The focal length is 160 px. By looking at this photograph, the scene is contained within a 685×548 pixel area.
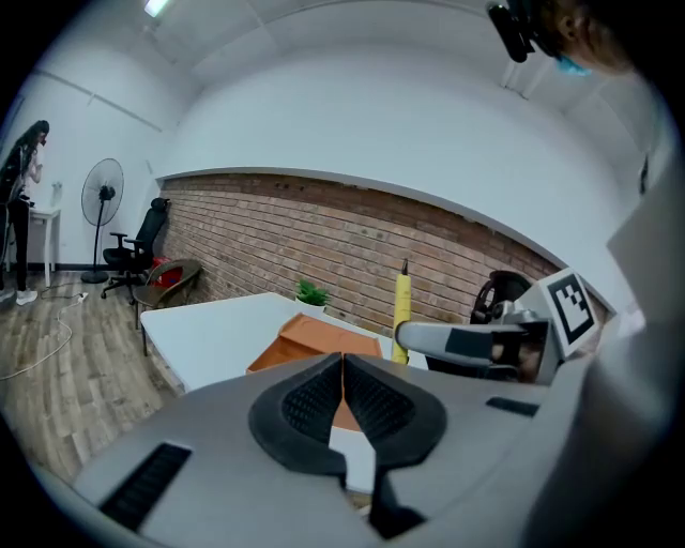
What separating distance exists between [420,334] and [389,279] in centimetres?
71.9

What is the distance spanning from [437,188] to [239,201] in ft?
4.233

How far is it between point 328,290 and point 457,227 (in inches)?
31.28

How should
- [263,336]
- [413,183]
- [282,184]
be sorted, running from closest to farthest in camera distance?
[263,336] < [413,183] < [282,184]

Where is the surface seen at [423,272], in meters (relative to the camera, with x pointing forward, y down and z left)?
(0.791, -0.005, -0.419)

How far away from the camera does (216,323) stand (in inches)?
14.85

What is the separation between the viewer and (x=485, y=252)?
719 millimetres

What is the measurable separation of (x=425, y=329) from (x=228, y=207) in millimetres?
1459

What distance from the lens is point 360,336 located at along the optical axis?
44.6 centimetres

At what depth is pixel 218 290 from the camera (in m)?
1.075

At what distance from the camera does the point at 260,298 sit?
2.252 ft

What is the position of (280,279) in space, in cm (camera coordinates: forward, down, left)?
(95.3, 4.0, 38.0)

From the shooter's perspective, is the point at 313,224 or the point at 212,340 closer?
the point at 212,340

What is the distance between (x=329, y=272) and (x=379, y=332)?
43.0 cm

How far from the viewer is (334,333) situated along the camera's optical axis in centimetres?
42.8

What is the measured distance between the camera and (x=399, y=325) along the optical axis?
0.479 feet

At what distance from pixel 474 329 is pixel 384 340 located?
60.5cm

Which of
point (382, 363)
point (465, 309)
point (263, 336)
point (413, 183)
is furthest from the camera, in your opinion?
point (465, 309)

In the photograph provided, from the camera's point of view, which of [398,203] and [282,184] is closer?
[398,203]

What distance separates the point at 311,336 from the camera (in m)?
0.376

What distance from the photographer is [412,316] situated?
80.2 cm

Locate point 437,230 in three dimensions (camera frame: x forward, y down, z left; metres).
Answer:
(0.774, -0.228, -0.501)

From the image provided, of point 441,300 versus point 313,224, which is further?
point 313,224
